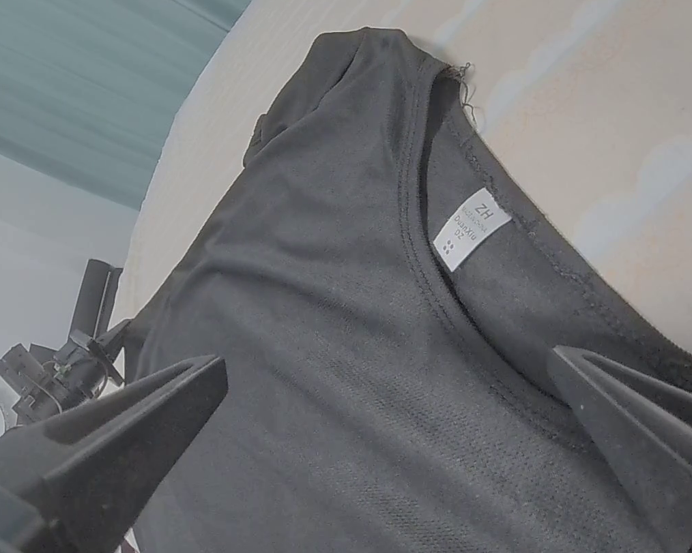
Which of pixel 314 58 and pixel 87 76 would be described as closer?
pixel 314 58

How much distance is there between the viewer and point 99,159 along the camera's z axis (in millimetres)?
1979

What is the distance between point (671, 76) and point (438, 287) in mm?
122

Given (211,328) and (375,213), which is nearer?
(375,213)

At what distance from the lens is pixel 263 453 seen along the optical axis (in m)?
0.221

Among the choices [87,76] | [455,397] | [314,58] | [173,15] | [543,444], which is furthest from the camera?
[87,76]

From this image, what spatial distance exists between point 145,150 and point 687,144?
242.9 centimetres

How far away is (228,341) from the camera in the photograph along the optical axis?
0.932ft

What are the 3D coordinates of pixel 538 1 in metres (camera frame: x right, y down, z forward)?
(0.099, -0.135, 0.127)

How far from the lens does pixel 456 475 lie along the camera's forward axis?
12.2cm

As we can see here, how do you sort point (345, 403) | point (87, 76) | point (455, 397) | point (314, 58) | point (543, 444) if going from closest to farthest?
1. point (543, 444)
2. point (455, 397)
3. point (345, 403)
4. point (314, 58)
5. point (87, 76)

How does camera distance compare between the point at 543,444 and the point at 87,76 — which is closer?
the point at 543,444

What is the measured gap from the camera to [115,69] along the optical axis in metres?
1.431

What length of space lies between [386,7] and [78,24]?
1876mm

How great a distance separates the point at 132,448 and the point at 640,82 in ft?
0.603

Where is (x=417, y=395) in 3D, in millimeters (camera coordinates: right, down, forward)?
(28, 49, 144)

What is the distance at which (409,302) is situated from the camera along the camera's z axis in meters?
0.155

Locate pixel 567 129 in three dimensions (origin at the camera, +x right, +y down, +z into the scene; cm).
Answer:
(8.7, -5.4, 11.4)

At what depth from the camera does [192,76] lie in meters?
1.528

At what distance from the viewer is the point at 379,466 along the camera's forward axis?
5.91 inches

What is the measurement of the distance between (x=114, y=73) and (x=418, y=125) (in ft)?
6.641

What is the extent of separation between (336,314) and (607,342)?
130 millimetres

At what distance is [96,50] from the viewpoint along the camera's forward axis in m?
1.319
